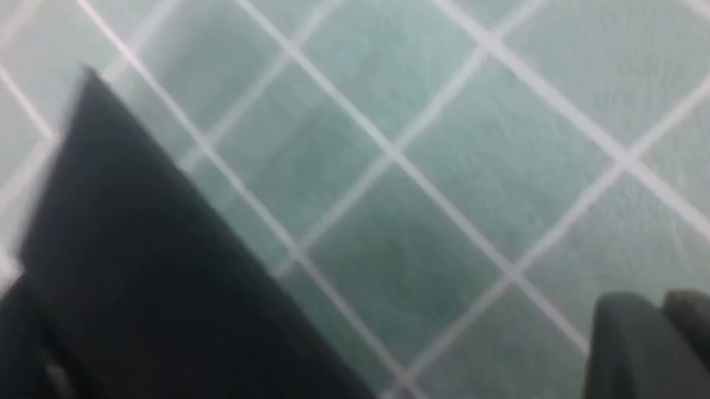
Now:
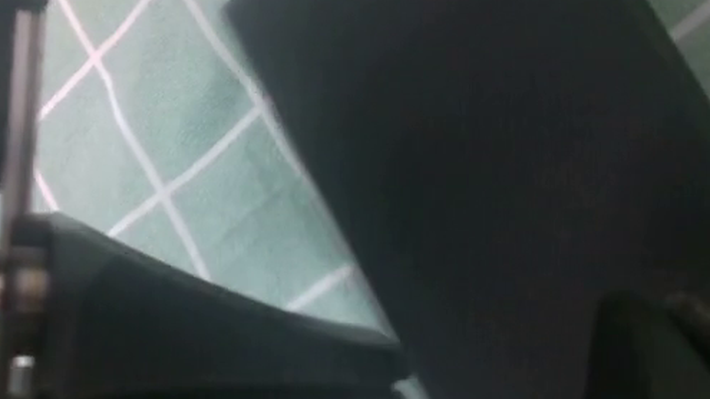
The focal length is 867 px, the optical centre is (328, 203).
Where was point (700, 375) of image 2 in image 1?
on the gripper
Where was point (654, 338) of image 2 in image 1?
on the gripper
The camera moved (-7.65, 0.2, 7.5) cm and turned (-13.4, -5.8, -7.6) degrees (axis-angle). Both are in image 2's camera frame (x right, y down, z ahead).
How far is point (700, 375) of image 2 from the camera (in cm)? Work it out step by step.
In image 1: it moves with the camera, so can't triangulate
Depth ≈ 9.2 cm
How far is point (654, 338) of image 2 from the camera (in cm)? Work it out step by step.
In image 1: it moves with the camera, so can't triangulate
Depth ≈ 10.1 cm
